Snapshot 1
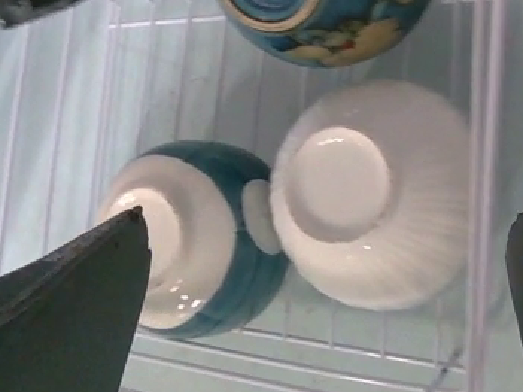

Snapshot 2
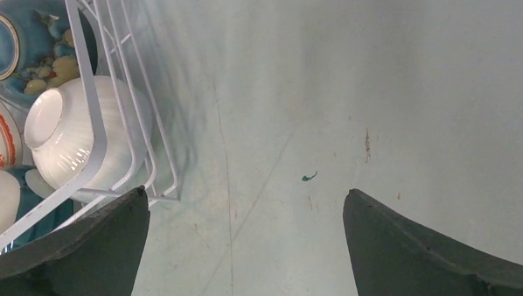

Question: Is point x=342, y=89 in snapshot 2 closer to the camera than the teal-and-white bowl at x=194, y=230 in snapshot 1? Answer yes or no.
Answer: yes

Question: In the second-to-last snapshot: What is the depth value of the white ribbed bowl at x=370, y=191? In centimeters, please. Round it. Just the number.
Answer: 27

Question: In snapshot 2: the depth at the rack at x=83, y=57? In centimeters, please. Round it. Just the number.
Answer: 27

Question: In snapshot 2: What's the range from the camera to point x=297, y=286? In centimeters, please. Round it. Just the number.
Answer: 25

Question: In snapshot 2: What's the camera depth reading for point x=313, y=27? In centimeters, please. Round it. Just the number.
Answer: 31

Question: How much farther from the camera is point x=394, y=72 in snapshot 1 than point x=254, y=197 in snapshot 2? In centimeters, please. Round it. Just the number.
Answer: 8

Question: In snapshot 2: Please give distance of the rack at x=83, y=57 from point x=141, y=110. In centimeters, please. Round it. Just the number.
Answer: 6

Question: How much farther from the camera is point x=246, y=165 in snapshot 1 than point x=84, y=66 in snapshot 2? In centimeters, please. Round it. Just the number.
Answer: 9

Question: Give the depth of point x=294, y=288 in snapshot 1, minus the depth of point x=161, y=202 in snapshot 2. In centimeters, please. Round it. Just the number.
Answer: 6

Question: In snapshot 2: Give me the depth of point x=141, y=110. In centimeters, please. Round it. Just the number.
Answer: 31

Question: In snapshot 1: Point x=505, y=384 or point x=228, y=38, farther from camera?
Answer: point x=228, y=38

